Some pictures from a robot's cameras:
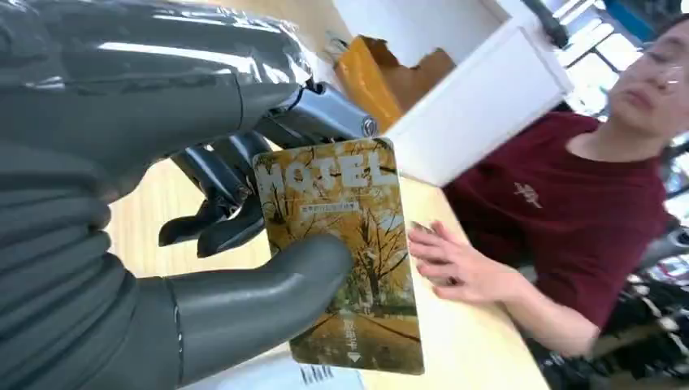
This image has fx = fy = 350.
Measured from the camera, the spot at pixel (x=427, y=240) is 425 millimeters away.
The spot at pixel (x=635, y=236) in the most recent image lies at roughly 529 millimeters from the camera.
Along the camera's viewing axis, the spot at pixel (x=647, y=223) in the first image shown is 530 millimeters out.
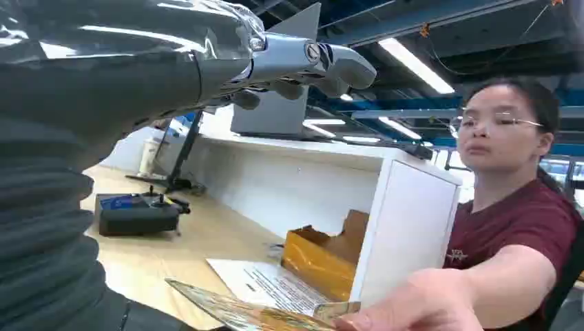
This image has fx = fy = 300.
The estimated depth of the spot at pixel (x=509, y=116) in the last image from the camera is 556 millimeters.
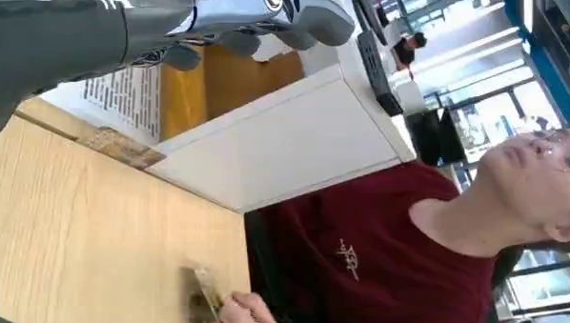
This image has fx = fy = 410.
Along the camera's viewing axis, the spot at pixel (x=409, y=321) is 565 millimeters out.
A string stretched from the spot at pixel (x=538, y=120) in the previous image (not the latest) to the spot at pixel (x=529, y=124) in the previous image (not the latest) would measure 20 millimeters.
